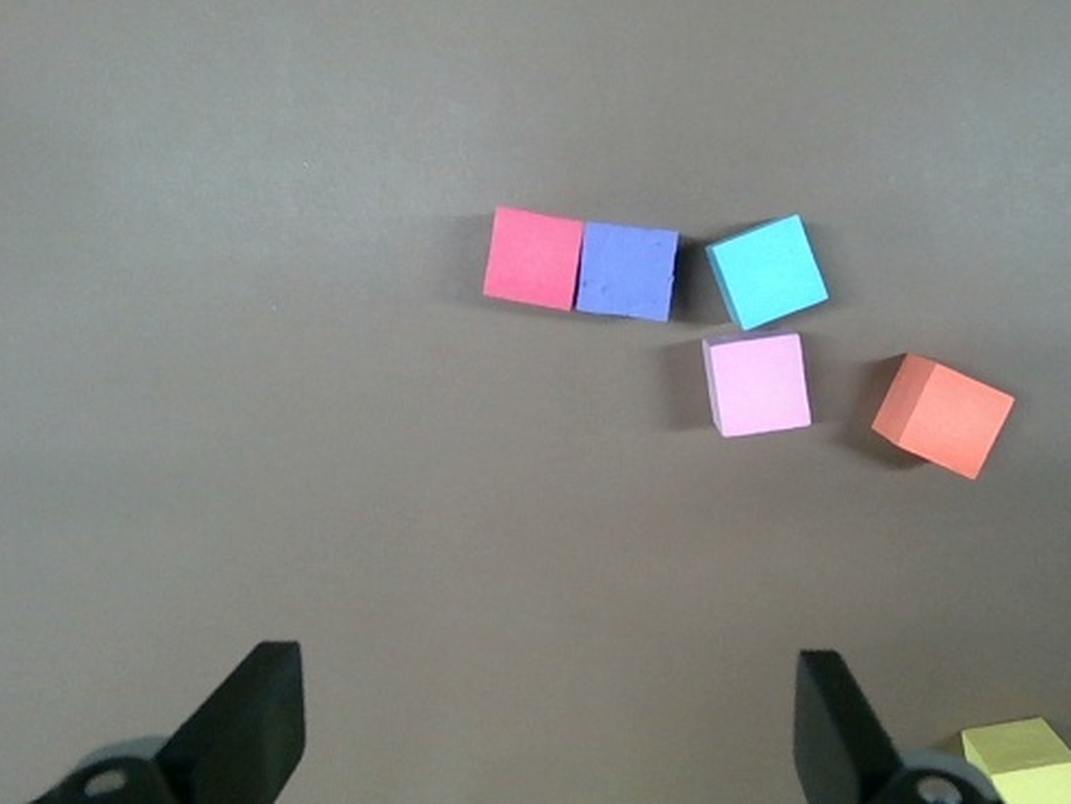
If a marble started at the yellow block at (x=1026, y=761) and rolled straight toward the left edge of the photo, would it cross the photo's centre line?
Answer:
yes
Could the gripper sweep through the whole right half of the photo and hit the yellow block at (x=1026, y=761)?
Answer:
yes
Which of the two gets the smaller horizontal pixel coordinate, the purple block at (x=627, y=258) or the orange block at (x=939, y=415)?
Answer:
the purple block
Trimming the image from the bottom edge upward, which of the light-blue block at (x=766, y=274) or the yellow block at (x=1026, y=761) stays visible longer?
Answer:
the light-blue block
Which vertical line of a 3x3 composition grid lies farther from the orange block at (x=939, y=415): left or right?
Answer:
left
